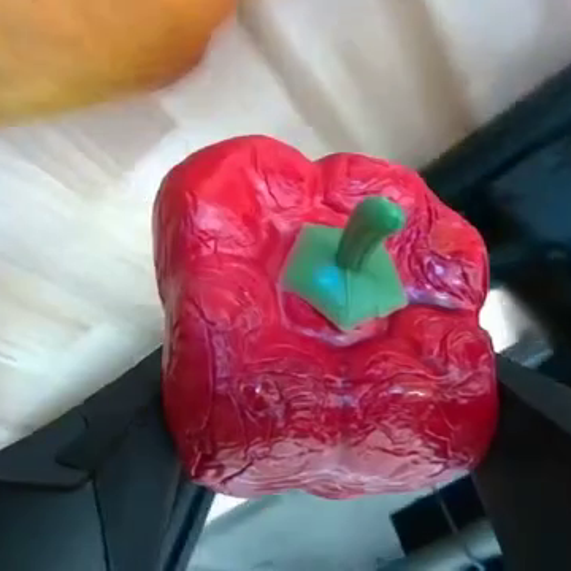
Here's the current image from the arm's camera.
[request] The red pepper seen at (x=330, y=395) less wide than 28 mm? Write 1 for yes and 0 for no.
[reply] 0
[request] How far is the red pepper seen at (x=330, y=395) from me, looking through this camera? Tell me briefly.
[reply] Depth: 77 mm.
